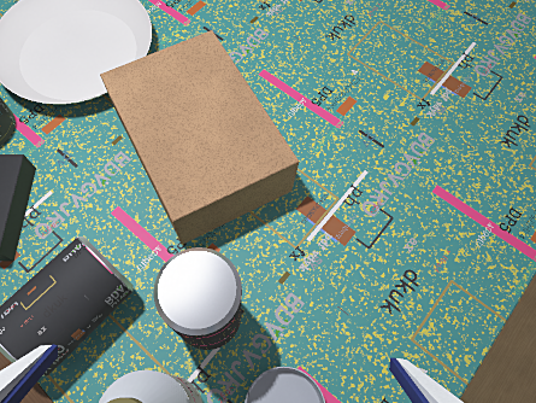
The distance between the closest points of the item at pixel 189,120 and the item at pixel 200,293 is 4.7 centimeters.
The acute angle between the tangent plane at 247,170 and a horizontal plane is 0°.
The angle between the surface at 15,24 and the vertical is 43°.
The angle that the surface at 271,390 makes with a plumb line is 90°.
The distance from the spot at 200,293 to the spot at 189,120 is 19.8 centimeters.
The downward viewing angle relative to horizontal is 66°.
